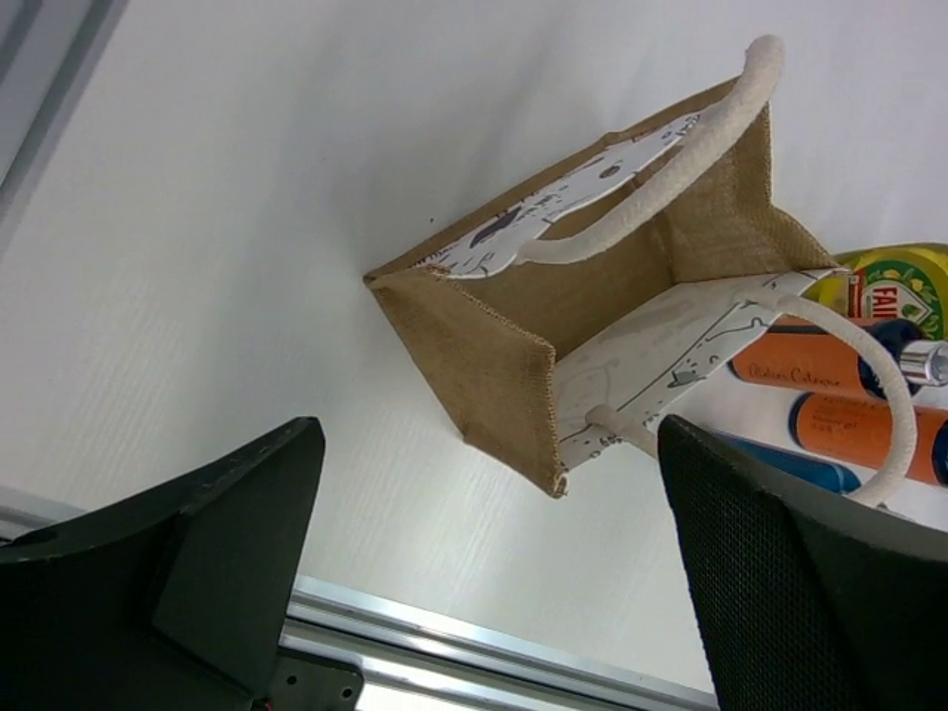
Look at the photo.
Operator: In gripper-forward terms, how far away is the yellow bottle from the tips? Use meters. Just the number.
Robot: 0.239
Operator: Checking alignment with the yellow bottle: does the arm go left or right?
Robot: right
